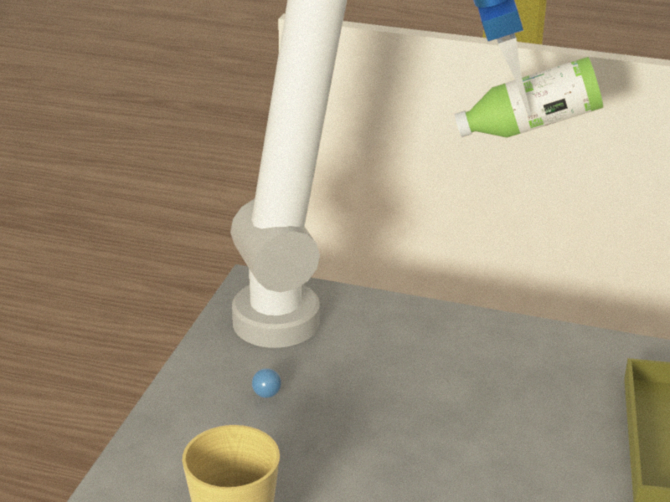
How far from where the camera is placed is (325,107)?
1359 mm

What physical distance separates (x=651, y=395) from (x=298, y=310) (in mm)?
417

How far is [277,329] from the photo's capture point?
4.762 ft

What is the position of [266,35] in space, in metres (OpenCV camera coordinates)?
(-0.229, -0.722, 4.168)

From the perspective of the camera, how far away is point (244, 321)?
4.799 feet

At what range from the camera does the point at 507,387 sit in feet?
4.625

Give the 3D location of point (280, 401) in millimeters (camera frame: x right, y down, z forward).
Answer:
(-61, 167, 1386)

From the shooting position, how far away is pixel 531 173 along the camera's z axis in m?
1.675

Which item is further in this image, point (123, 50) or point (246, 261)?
point (123, 50)

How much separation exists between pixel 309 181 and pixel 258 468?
359mm

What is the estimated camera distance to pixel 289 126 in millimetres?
1351

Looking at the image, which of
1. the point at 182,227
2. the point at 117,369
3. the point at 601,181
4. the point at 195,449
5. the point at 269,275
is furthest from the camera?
the point at 182,227

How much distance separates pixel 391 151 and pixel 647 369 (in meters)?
0.498

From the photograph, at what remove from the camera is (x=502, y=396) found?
4.582 ft

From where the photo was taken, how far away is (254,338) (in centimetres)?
146.5

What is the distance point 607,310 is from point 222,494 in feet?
2.674

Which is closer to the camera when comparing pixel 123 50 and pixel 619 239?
pixel 619 239
